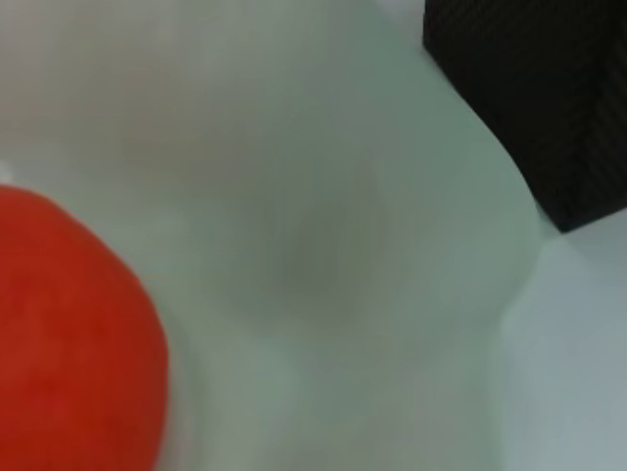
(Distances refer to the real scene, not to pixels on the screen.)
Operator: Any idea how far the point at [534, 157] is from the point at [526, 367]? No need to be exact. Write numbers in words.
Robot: five centimetres
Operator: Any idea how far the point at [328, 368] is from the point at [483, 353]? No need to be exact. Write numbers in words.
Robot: five centimetres
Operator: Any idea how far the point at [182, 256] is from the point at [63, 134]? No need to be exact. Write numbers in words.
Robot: four centimetres
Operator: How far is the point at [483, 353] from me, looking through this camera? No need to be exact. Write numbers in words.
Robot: twenty-one centimetres
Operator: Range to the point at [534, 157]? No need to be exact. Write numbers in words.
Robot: twenty-seven centimetres
